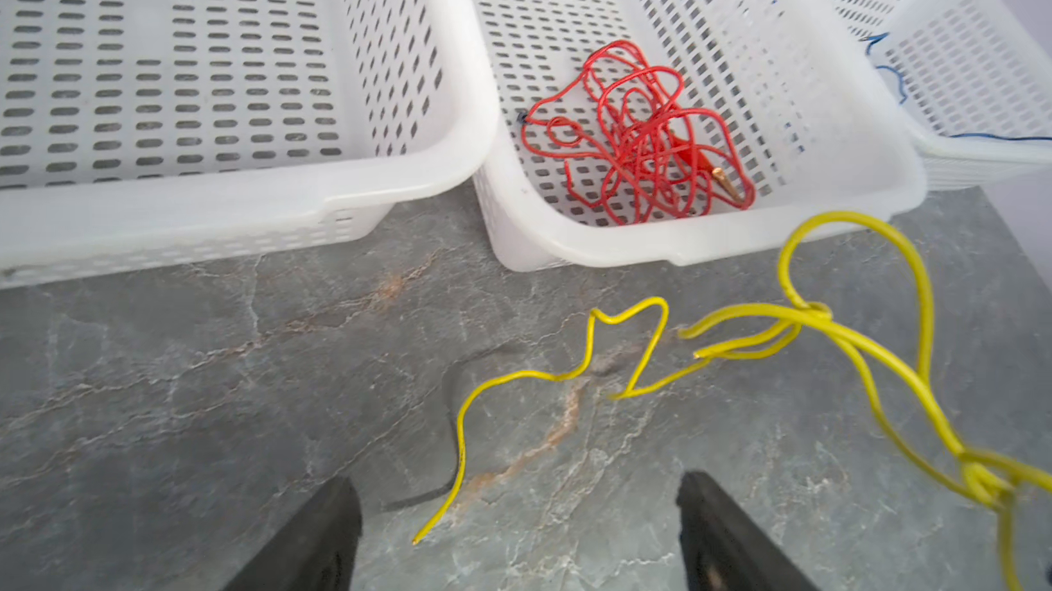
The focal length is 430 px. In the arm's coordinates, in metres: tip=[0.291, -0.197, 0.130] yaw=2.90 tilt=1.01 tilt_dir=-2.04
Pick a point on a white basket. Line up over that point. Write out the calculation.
White basket: at (132, 30)
Where the gripper would land: (417, 510)
Error right in the image ≈ -0.170 m
Error up in the image ≈ 0.205 m
Image right, in the arm's axes = (cos(yaw), sin(yaw)) = (cos(2.90), sin(2.90)) = (-0.971, 0.239)
Image up, in the arm's axes = (-sin(yaw), cos(yaw)) = (-0.239, -0.971)
Move = error right × image right + error up × image up = -0.170 × (-0.971, 0.239) + 0.205 × (-0.239, -0.971) = (0.116, -0.240) m
New position = tip + move = (0.291, -0.197) + (0.116, -0.240) = (0.407, -0.437) m
Length of the move = √(0.116² + (-0.240)²) = 0.267 m
Lined up already (within 0.02 m)? 0.267 ≥ 0.02, so no
